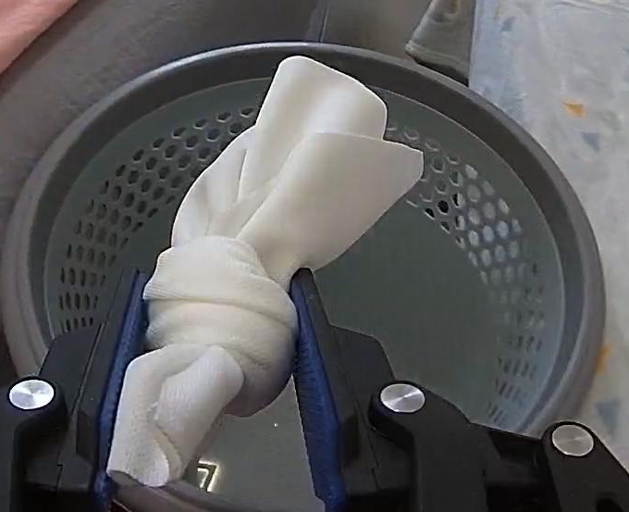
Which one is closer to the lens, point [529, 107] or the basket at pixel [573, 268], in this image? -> basket at pixel [573, 268]
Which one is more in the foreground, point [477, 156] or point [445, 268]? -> point [477, 156]
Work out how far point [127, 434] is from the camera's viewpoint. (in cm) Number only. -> 7.6
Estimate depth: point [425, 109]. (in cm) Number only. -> 31.5
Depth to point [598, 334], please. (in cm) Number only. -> 21.7
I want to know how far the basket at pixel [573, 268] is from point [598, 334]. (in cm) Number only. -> 3.5
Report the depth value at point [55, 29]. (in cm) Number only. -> 28.6
